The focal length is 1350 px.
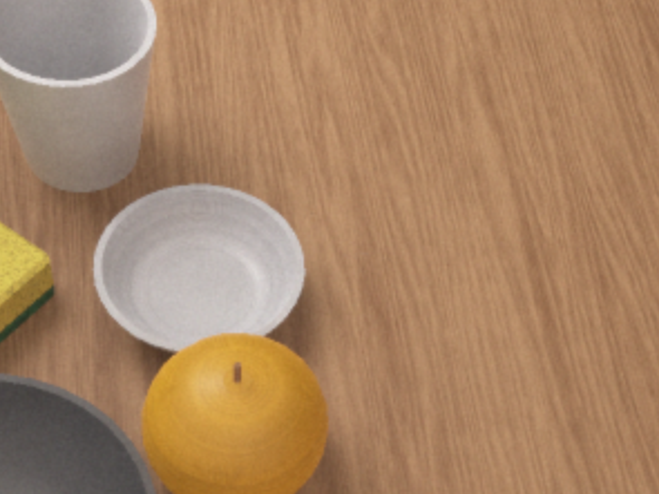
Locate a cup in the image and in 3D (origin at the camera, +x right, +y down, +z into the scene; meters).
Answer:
(70, 43), at (-0.106, -0.084, 0.586)

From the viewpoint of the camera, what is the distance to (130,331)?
523 mm

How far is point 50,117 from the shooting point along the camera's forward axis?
1.773 ft

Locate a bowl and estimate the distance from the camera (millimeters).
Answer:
[197, 267], 565 millimeters

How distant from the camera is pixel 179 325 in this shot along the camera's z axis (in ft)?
1.796

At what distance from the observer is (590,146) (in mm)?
626
